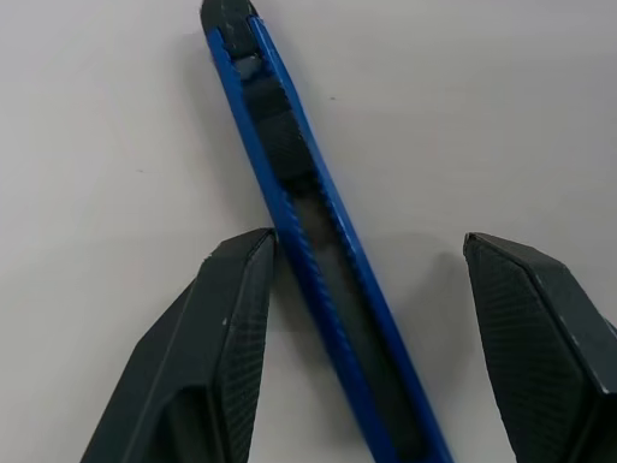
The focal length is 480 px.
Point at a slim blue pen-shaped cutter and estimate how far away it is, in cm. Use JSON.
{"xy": [316, 233], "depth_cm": 10.2}
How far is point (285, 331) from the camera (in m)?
0.101
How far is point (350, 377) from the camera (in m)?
0.093
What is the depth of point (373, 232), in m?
0.106
